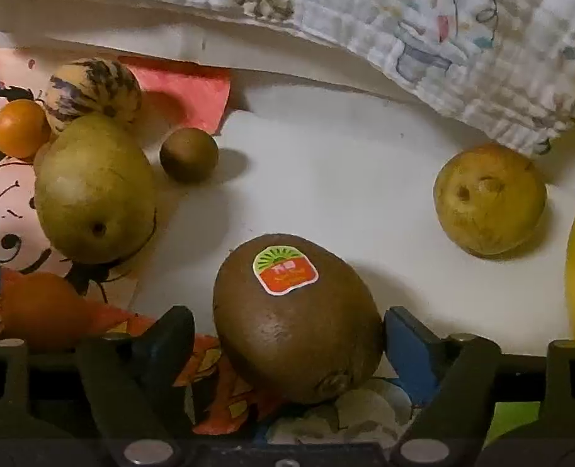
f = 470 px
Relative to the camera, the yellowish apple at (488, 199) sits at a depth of 18.8 cm.
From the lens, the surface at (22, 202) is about 21.6 cm away.
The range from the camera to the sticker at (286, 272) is 14.4 cm.
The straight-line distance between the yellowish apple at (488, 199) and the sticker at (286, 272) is 10.0 cm.
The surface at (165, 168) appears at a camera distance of 23.0 cm.
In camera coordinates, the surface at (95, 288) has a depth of 18.9 cm.
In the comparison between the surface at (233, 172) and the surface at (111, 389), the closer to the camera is the surface at (111, 389).
